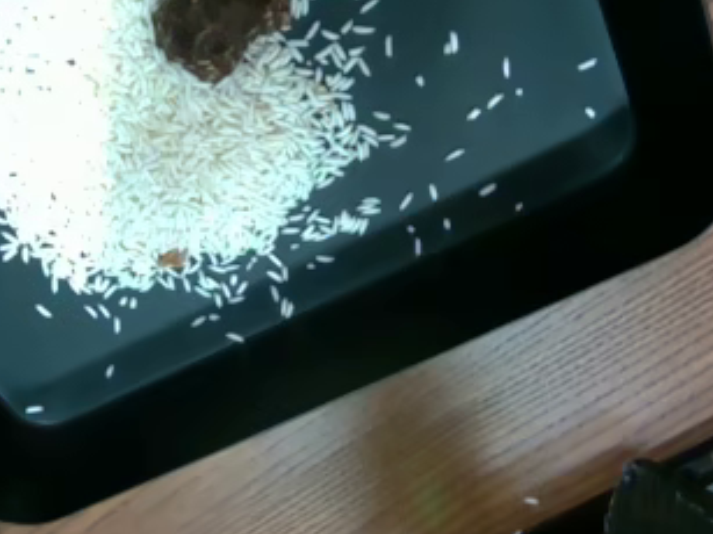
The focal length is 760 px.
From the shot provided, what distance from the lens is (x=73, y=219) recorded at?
24.3 centimetres

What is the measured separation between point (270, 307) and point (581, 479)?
163 millimetres

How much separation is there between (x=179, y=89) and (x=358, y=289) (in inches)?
3.81

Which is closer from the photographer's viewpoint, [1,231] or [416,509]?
[1,231]

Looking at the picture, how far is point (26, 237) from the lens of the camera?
244 millimetres

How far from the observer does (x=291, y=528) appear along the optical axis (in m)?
0.336

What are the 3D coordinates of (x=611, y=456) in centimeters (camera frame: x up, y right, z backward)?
(-8.0, 10.6, -34.4)

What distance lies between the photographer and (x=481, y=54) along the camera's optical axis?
242 mm

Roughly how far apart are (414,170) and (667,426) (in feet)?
0.553

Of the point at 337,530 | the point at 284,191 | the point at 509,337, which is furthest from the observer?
the point at 337,530

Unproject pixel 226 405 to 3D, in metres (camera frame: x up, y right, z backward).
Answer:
(-0.049, -0.047, -0.267)

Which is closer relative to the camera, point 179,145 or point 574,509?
point 179,145

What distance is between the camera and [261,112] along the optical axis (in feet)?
0.773

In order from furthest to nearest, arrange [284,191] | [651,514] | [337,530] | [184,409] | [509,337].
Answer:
1. [337,530]
2. [509,337]
3. [184,409]
4. [284,191]
5. [651,514]

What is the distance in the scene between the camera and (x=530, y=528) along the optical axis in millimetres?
344

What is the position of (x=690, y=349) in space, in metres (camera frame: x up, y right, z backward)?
(-0.032, 0.130, -0.321)

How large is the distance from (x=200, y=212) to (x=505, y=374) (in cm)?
14.0

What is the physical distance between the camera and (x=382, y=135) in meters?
0.249

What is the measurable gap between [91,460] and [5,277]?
75mm

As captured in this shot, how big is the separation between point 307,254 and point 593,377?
0.132 meters

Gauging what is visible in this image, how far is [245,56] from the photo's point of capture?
22.5cm

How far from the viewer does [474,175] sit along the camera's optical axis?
26.3 centimetres
